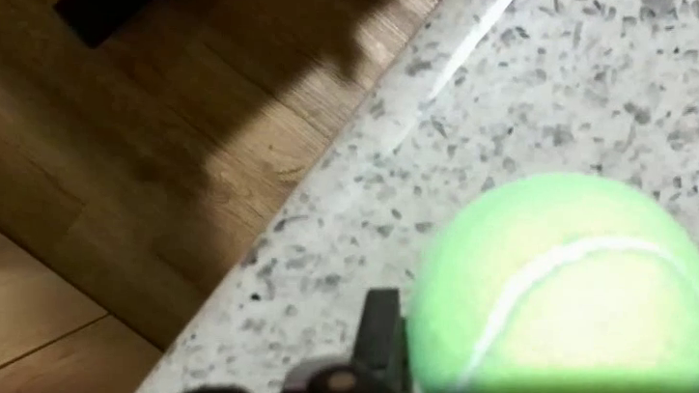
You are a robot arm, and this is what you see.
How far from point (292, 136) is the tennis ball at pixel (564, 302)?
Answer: 970 mm
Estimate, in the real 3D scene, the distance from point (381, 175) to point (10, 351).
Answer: 725 mm
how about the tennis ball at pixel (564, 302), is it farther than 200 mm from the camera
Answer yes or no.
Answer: no
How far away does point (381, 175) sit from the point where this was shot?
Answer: 192 mm
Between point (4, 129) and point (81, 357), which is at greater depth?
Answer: point (4, 129)
